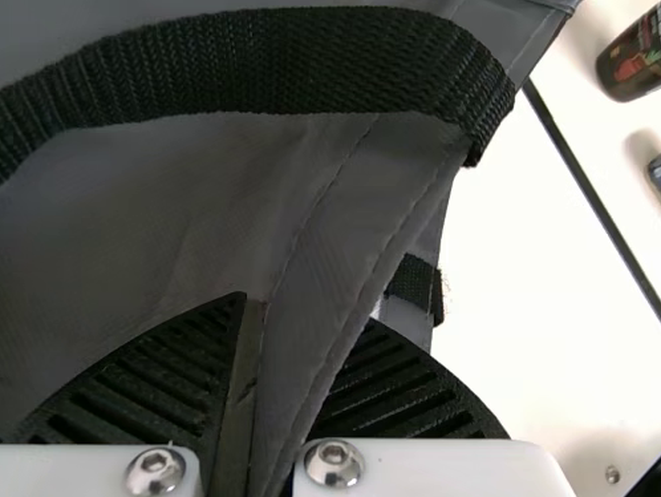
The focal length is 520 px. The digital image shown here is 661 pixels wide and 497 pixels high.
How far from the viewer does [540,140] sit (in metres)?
0.491

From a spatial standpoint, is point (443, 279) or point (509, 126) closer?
point (443, 279)

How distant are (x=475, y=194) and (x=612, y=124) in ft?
0.672

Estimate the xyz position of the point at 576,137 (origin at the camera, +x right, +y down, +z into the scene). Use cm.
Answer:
(23.8, -10.7, 51.2)

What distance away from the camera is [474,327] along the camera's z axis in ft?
1.335

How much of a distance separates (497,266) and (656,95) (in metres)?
0.322

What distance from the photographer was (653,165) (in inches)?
20.90

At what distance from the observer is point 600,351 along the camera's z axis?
0.449 m

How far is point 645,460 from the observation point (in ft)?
1.426

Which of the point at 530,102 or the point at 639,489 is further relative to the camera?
the point at 530,102

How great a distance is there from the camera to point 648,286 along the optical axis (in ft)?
1.618

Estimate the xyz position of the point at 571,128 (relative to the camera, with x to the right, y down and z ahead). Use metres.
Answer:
(0.233, -0.116, 0.512)

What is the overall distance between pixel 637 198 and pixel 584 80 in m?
0.131

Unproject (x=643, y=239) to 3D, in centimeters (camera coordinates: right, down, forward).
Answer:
(30.1, -0.8, 50.8)

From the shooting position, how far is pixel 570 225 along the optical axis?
0.476m

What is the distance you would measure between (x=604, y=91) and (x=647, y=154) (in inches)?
3.11

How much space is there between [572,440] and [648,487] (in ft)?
0.269

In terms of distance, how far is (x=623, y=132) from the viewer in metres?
0.541

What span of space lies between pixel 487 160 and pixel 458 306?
13.8 centimetres

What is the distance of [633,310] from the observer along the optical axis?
1.563 feet

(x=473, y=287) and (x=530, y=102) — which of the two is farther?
(x=530, y=102)
